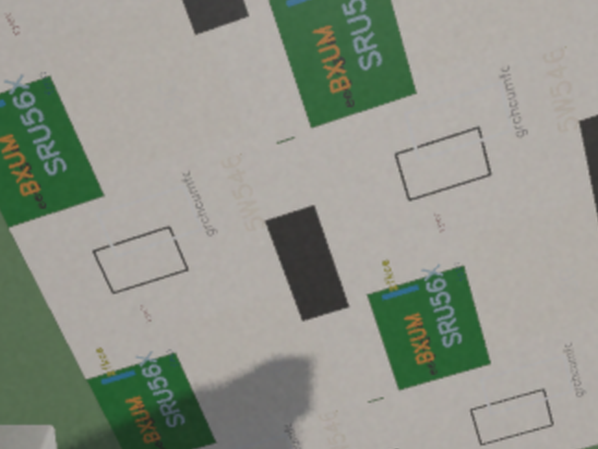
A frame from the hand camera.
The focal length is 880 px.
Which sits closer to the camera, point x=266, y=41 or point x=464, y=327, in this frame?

point x=266, y=41

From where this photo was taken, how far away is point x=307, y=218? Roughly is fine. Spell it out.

nineteen centimetres

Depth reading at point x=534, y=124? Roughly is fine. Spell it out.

nineteen centimetres

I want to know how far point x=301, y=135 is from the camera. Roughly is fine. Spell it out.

eighteen centimetres

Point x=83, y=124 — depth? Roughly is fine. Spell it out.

eighteen centimetres

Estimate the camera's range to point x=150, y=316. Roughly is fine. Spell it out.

twenty centimetres

